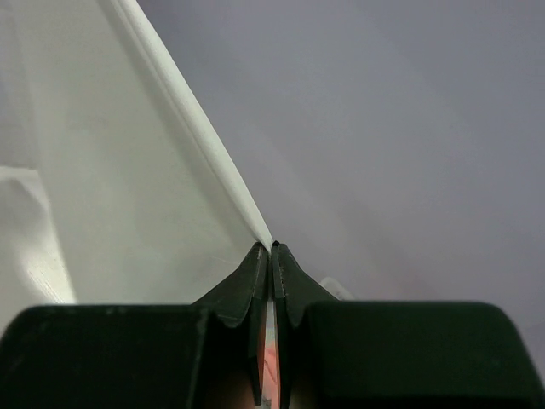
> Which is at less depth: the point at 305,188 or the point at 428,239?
point at 428,239
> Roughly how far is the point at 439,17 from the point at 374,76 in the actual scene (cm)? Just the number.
14.2
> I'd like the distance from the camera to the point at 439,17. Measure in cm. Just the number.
58.0
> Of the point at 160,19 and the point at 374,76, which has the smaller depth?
point at 374,76
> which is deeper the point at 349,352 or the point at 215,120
point at 215,120
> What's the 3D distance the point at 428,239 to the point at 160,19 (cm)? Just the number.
87.2
